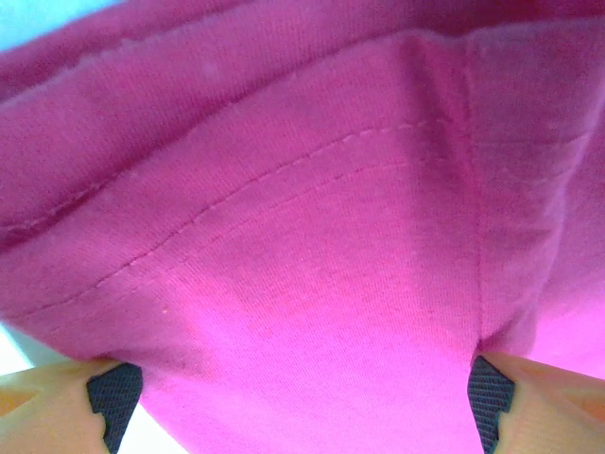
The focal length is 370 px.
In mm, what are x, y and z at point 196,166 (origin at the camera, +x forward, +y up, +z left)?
(65, 11, 17)

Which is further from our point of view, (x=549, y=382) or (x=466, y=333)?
(x=466, y=333)

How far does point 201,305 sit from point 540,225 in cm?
7.7

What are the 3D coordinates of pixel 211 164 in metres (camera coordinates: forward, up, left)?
(0.065, 0.012, 0.015)

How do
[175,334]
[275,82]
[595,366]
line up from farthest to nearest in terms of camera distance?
[595,366] > [175,334] > [275,82]

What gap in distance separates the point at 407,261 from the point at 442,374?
4.8cm

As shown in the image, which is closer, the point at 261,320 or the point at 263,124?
the point at 263,124

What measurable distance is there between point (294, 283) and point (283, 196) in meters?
0.021

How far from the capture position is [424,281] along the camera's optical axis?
3.44 inches

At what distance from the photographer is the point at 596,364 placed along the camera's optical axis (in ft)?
0.421

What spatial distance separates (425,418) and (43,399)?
0.113 metres

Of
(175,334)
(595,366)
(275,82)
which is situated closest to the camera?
(275,82)

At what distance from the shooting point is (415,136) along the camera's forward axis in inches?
2.78

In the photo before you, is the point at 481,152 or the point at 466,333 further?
the point at 466,333

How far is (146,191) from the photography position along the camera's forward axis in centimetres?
6.5

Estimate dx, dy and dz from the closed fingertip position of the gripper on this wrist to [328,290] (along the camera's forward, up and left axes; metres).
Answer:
(-0.008, 0.020, -0.007)

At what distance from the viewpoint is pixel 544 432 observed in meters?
0.067

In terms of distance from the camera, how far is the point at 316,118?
0.065 metres

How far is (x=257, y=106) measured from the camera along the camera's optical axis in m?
0.062

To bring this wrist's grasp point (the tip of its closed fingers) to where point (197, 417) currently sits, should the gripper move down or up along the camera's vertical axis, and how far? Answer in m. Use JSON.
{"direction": "down", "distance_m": 0.019}

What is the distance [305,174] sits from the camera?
70 mm

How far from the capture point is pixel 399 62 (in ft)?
0.205

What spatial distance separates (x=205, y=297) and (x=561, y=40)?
0.082 metres

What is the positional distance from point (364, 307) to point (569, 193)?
54 millimetres

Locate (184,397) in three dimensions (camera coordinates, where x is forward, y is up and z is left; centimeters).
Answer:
(9.9, -4.5, 3.0)

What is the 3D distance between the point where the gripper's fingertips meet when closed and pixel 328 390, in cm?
2.0

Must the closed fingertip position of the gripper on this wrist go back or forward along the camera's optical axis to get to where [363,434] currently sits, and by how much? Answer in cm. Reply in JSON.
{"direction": "forward", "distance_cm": 3.1}
